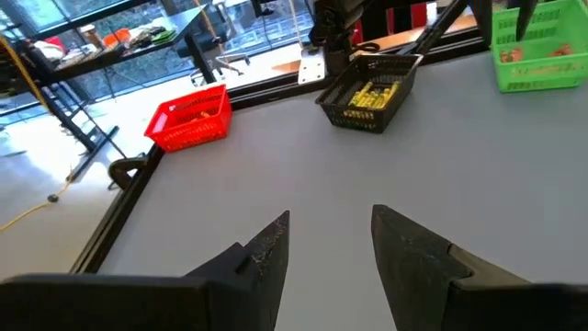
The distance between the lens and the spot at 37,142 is 323.8 cm.
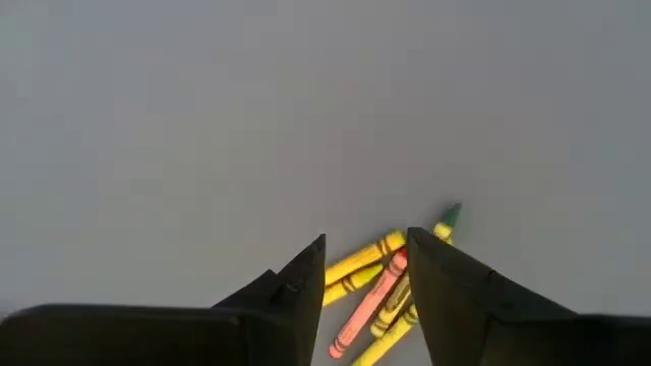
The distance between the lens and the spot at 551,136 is 16.2 cm.
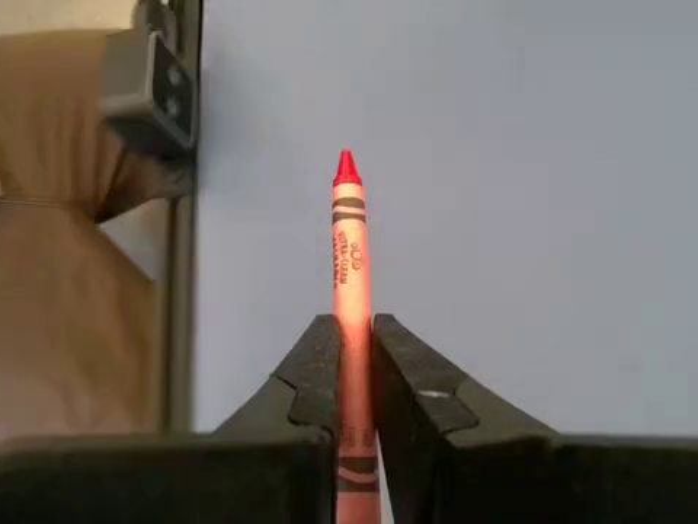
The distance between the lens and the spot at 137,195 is 25.7 cm.
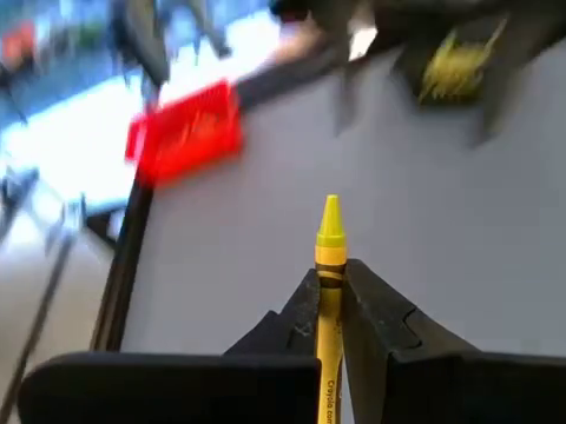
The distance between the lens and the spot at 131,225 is 44.1 cm.
